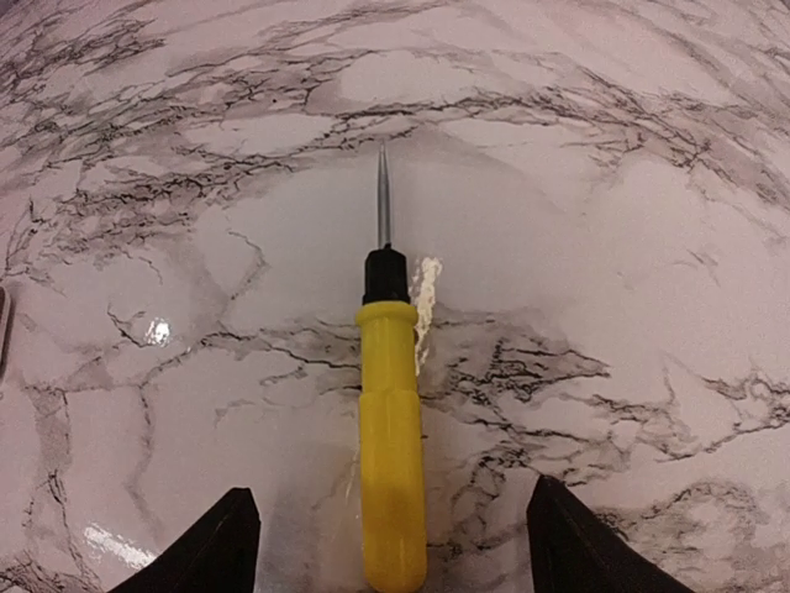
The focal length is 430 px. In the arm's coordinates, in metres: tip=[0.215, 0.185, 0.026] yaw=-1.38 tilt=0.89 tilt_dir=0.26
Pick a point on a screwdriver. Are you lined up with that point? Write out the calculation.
Screwdriver: at (390, 433)
Where the gripper would land if lowered straight down: (395, 505)
Gap right in the image ~ -0.001 m
Gap up in the image ~ 0.019 m
Image right, in the arm's axes = (cos(yaw), sin(yaw)) = (cos(-1.38), sin(-1.38)) = (0.190, -0.982)
Image up, in the arm's axes = (-sin(yaw), cos(yaw)) = (0.982, 0.190)
Move = gap right * image right + gap up * image up = -0.001 * (0.190, -0.982) + 0.019 * (0.982, 0.190) = (0.018, 0.005) m
Goal = tip + move = (0.215, 0.185) + (0.018, 0.005) = (0.233, 0.190) m
Distance to move = sqrt(0.018**2 + 0.005**2) = 0.019 m
Lined up (within 0.02 m)? 0.019 < 0.02, so yes
